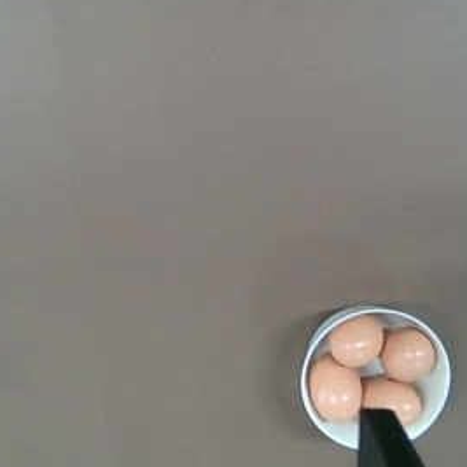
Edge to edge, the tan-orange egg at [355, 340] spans 4.5 cm.
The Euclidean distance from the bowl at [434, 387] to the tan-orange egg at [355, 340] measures 8.4 cm.
